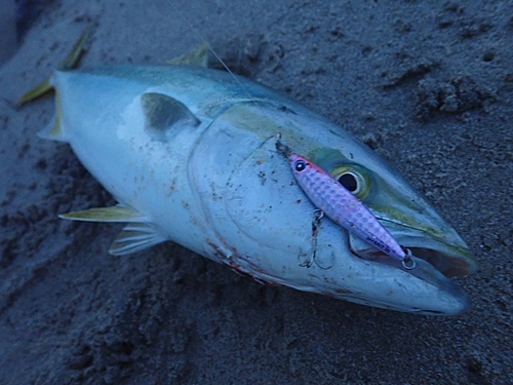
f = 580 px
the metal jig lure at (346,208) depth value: 26 centimeters
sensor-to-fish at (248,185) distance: 29 centimeters
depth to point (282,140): 30 centimeters
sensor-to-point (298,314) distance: 34 centimeters
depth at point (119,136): 37 centimeters
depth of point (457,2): 41 centimeters
